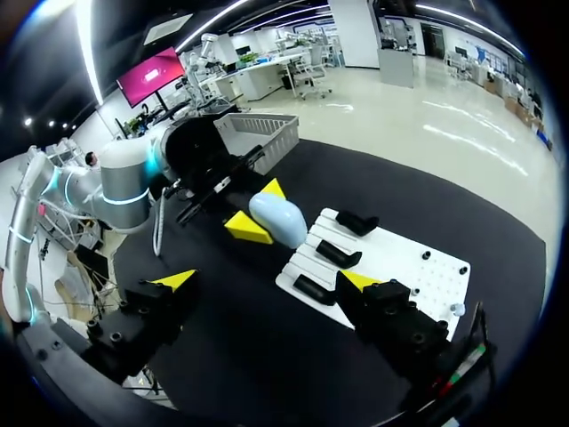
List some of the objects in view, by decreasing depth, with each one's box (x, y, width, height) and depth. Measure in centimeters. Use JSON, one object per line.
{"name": "white desk", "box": [200, 74, 42, 27], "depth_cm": 322.8}
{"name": "white desk", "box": [208, 53, 95, 48], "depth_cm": 295.2}
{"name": "office chair", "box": [293, 44, 40, 56], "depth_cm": 243.1}
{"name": "pink screen monitor", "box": [117, 48, 67, 59], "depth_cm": 99.6}
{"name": "gray plastic basket", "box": [214, 113, 85, 61], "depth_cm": 65.6}
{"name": "black plastic handle", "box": [336, 211, 43, 26], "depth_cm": 25.7}
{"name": "black plastic handle", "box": [316, 240, 47, 29], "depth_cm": 24.8}
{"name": "black plastic handle", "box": [293, 274, 42, 32], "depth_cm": 23.1}

